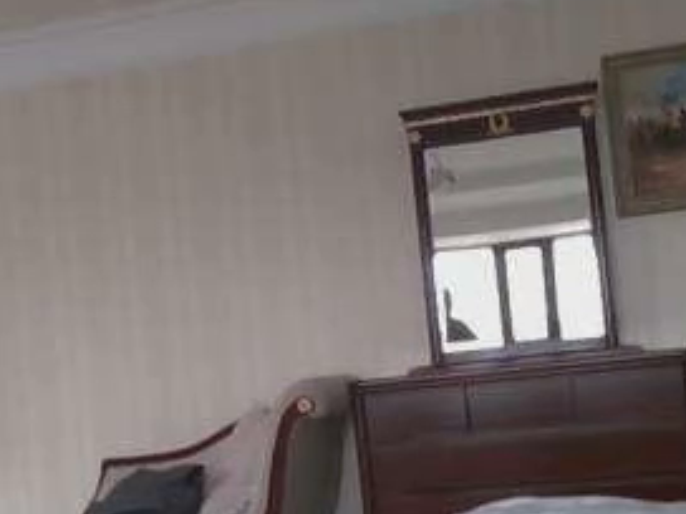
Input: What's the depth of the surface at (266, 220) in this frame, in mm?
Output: I'd say 4063 millimetres.
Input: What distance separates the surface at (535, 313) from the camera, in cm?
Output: Depth: 373.7 centimetres.
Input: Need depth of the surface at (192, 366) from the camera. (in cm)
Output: Approximately 408.5 centimetres.
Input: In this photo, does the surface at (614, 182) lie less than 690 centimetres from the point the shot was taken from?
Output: Yes.
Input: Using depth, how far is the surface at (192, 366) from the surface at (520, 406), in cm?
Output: About 145.3 centimetres, straight-line.
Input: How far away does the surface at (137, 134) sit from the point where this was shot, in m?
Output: The depth is 4.230 metres.
